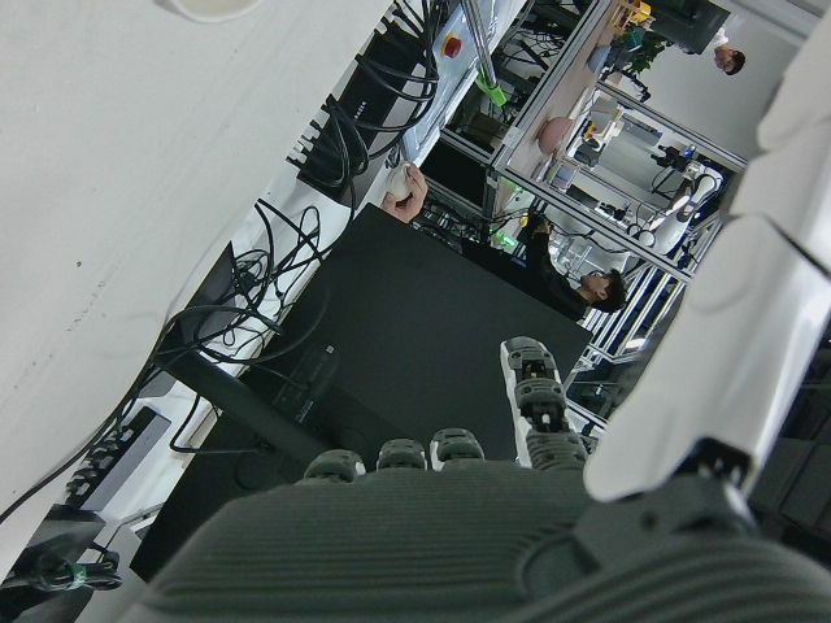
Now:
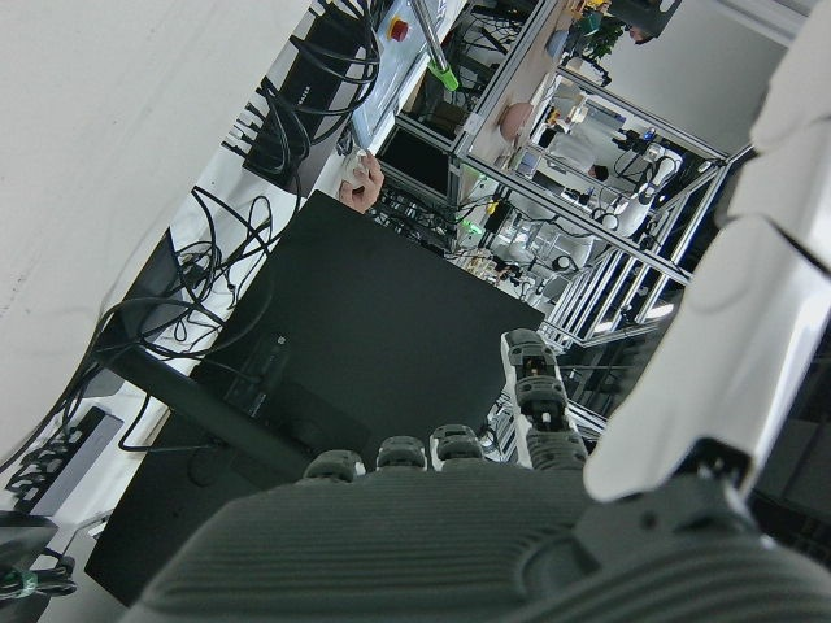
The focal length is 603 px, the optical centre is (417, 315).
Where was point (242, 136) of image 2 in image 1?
[302, 150]
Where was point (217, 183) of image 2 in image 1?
[273, 193]
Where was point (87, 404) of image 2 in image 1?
[140, 404]
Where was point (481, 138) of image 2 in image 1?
[519, 151]
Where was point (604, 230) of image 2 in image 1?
[639, 246]
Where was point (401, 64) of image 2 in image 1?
[451, 79]
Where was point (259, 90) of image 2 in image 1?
[323, 106]
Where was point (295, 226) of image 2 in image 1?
[347, 237]
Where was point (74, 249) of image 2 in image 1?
[149, 257]
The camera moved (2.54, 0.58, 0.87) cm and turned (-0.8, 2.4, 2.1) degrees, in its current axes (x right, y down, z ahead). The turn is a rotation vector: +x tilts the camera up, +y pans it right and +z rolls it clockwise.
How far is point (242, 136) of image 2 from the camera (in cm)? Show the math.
Match in image 1: (302, 150)
Lens distortion: small
Corrected for the turn = (302, 150) rotated by (0.8, -2.4, -2.1) degrees = (269, 144)
Disparity in x = 269 − 242 = 27 px
Pixels from centre = 269 − 417 = -148 px
Depth = (focal length × move right − pixels from centre × move ahead) ÷ disparity = (603 × 2.54 − (-148) × 0.87) ÷ 27 = (1531.62 − (-128.76)) ÷ 27 = 1660.38 ÷ 27 = 61.5 cm
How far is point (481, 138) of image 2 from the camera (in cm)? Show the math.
Match in image 1: (519, 151)
Lens distortion: small
Corrected for the turn = (519, 151) rotated by (0.8, -2.4, -2.1) degrees = (487, 140)
Disparity in x = 487 − 481 = 6 px, too small to triangulate
Depth by eye ≈ 237.3 cm
